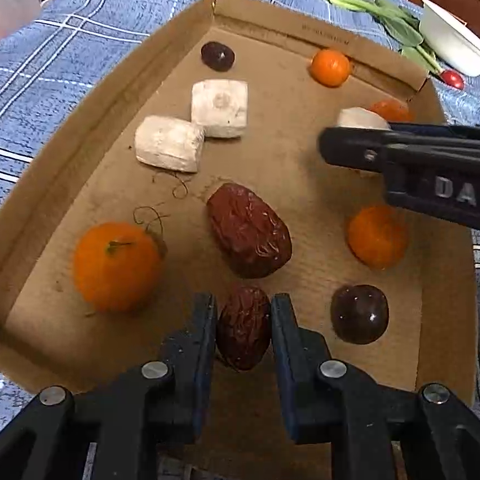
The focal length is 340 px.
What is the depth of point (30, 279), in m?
0.129
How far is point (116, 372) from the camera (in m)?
0.118
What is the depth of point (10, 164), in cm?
15.6
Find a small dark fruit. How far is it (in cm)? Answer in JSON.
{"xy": [360, 310], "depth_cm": 13.3}
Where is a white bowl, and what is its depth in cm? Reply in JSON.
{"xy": [455, 43], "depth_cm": 33.1}
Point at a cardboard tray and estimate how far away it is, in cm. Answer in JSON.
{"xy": [17, 310], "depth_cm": 12.1}
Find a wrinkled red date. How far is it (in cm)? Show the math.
Pixel: (252, 238)
Opposite edges: (224, 183), (272, 272)
Size in the image = sqrt((272 - 224)^2 + (272 - 183)^2) = 101 px
Actual size ≈ 4.4 cm
Depth = focal length * actual size / size in the image = 340 * 4.4 / 101 = 14.8 cm
